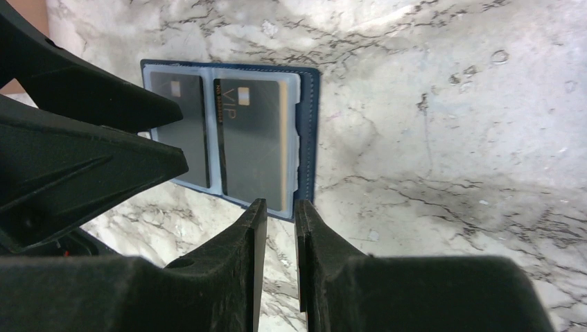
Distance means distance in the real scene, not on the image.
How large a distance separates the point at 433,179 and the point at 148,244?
1.003ft

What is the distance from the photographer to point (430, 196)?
16.1 centimetres

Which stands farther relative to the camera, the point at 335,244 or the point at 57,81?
the point at 57,81

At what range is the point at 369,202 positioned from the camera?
181mm

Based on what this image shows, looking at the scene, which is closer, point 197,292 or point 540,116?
point 197,292

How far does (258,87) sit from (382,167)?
0.290 ft

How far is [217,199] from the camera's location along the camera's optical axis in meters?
0.251

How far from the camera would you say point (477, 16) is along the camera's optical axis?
12.8 cm

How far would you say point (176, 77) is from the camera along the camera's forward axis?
21.7 centimetres

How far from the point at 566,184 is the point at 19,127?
230 mm

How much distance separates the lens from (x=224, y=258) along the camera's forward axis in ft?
0.249

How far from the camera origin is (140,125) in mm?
206

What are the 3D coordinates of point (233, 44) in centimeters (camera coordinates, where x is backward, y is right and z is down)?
(-19.7, -3.9, -8.0)

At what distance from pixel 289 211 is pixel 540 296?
0.143 m

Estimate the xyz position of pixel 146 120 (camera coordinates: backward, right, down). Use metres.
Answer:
(-0.206, -0.101, -0.031)

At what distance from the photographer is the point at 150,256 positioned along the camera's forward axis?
0.341 m

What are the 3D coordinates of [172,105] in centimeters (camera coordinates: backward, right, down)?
(-20.6, -8.3, -4.2)

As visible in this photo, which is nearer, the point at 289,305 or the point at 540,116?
the point at 540,116

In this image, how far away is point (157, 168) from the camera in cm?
15.4

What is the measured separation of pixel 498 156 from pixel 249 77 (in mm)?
142

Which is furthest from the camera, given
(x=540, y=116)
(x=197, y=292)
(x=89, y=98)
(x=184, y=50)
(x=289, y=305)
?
(x=289, y=305)

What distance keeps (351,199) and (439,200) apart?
50 mm

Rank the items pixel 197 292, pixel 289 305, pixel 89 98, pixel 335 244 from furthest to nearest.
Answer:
1. pixel 289 305
2. pixel 89 98
3. pixel 335 244
4. pixel 197 292
